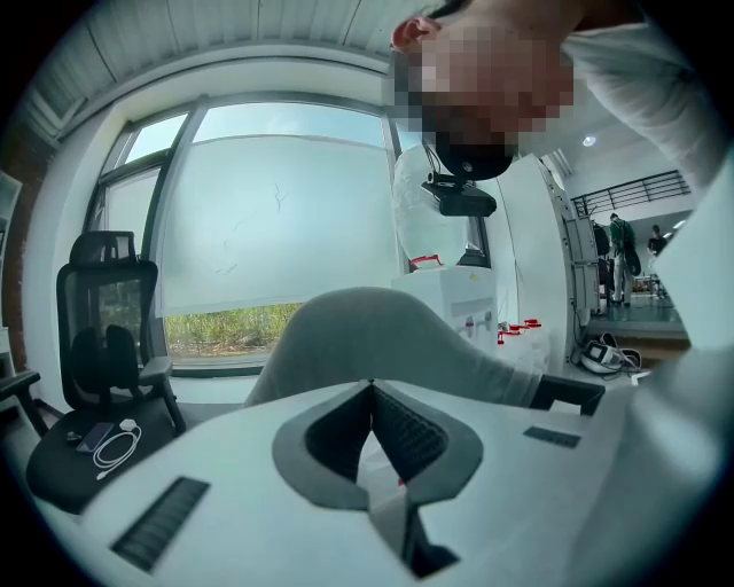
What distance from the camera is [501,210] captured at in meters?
1.16

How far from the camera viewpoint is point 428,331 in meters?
0.30

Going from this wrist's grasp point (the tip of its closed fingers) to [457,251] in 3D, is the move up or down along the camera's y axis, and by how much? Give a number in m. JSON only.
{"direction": "up", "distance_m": 0.201}

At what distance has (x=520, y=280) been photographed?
110.0 cm

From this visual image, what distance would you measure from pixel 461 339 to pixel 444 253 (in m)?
0.34

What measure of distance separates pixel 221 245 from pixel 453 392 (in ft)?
4.02

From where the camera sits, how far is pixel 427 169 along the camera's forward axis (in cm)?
49.7

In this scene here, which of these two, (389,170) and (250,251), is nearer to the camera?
(250,251)

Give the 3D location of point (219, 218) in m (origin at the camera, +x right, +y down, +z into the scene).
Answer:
(-0.881, -0.457, 0.799)

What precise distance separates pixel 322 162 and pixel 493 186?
1441 mm

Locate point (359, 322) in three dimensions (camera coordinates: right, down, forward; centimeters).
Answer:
(-1.1, 4.8, 28.7)

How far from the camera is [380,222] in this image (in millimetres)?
1128

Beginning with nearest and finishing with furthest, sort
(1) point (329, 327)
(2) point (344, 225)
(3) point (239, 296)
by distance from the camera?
(1) point (329, 327)
(3) point (239, 296)
(2) point (344, 225)

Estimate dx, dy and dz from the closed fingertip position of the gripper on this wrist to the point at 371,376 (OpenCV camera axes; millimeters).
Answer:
(0, 83, 159)

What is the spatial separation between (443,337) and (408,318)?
76 millimetres

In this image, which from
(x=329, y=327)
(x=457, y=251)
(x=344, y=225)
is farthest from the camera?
(x=344, y=225)

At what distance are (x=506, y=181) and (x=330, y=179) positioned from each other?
1434 mm

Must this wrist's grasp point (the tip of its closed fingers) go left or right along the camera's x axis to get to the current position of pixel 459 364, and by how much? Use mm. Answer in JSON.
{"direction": "right", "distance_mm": 162}

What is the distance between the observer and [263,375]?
0.21 metres

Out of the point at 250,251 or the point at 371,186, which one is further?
the point at 371,186

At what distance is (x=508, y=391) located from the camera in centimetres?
22.0

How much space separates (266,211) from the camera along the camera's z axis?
895mm

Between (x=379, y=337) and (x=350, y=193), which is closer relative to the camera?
(x=379, y=337)

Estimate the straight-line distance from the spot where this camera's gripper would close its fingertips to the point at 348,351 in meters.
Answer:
0.17

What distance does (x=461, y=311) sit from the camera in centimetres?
45.2

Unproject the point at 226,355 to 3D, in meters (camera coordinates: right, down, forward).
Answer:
(-0.827, 0.366, 0.822)

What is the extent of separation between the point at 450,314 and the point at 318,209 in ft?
3.18
